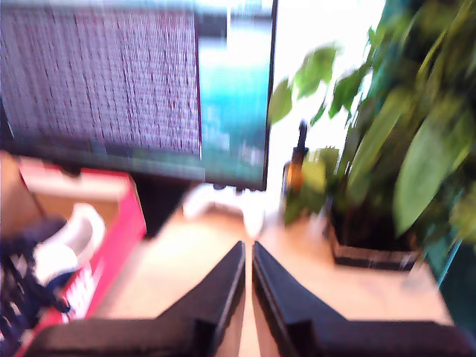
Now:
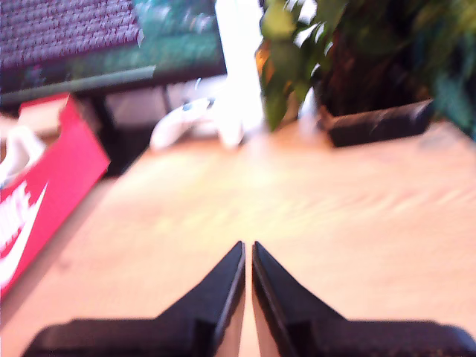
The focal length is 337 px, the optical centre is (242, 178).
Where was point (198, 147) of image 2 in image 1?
[222, 223]
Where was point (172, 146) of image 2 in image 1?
[201, 218]
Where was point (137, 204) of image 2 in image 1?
[169, 280]
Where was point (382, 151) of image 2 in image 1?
[372, 281]
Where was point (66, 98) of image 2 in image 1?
[126, 180]
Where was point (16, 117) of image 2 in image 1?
[75, 175]
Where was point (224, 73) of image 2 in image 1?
[264, 190]
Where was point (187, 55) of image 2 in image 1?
[237, 171]
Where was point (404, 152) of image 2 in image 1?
[389, 289]
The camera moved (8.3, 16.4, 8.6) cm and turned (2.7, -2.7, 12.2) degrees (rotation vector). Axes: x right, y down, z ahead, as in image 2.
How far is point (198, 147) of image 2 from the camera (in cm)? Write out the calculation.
Same point in image 1: (222, 223)
Lens distortion: small
With the camera's turn undone = (222, 223) rotated by (-2.7, 2.7, -12.2) degrees = (249, 241)
Parallax in y = 241 - 147 = 94 px
Pixels from centre = 241 - 178 = 63 px
Depth = (focal length × move down - pixels from centre × move ahead) / parallax = (337 × 16.4 - 63 × 8.6) / 94 = (5526.8 - 541.8) / 94 = 4985 / 94 = 53.0 cm
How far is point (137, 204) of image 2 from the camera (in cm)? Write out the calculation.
Same point in image 1: (169, 280)
Lens distortion: small
With the camera's turn undone = (169, 280) rotated by (-2.7, 2.7, -12.2) degrees = (209, 308)
Parallax in y = 308 - 204 = 104 px
Pixels from centre = 308 - 178 = 130 px
Depth = (focal length × move down - pixels from centre × move ahead) / parallax = (337 × 16.4 - 130 × 8.6) / 104 = (5526.8 - 1118) / 104 = 4408.8 / 104 = 42.4 cm
